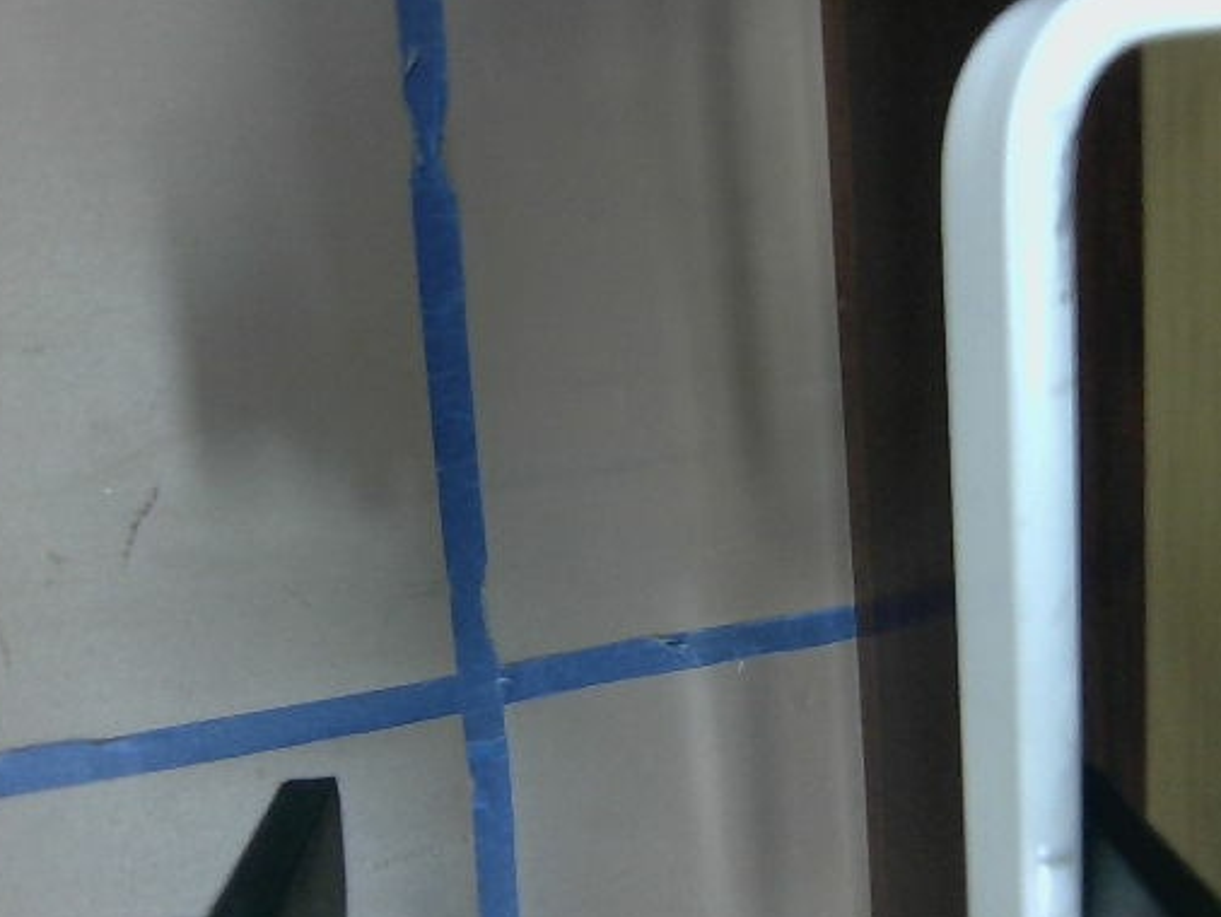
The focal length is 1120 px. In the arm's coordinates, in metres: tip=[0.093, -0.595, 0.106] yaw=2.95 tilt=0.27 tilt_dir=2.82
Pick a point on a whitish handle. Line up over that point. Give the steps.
Whitish handle: pixel (1029, 76)
Where the gripper would land: (520, 571)
Error right in the image ≈ 0.031 m
Error up in the image ≈ 0.096 m
Image right, in the arm's axes = (cos(yaw), sin(yaw)) = (cos(2.95), sin(2.95)) = (-0.982, 0.190)
Image up, in the arm's axes = (-sin(yaw), cos(yaw)) = (-0.190, -0.982)
Move = error right × image right + error up × image up = 0.031 × (-0.982, 0.190) + 0.096 × (-0.190, -0.982) = (-0.049, -0.088) m
New position = tip + move = (0.093, -0.595) + (-0.049, -0.088) = (0.044, -0.683) m
Distance to move = √((-0.049)² + (-0.088)²) = 0.101 m
Lined up to begin with (within 0.02 m)? 0.101 ≥ 0.02, so no
